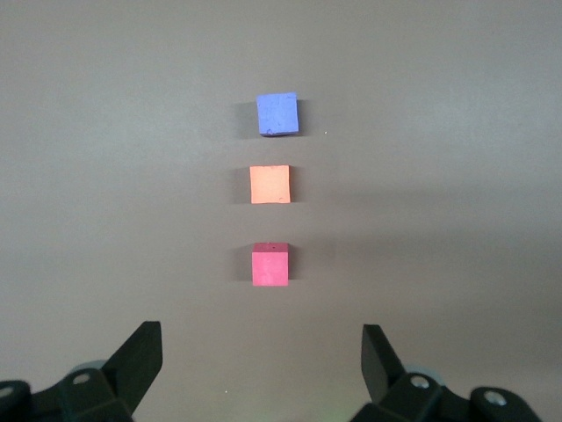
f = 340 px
Are my finger tips less than 8 inches off from the purple cube at column 277, row 114? Return a boolean.
False
Measured only along the gripper's pointing direction, how far away from the fingertips is the pinkish-red cube at column 271, row 265?
About 15.8 inches, forward only.
how much further does the gripper need to advance to be level with the orange block
Something like 15.3 inches.
Looking at the wrist feed, should the fingers be moved up or down to point at the orange block?
Direction: up.
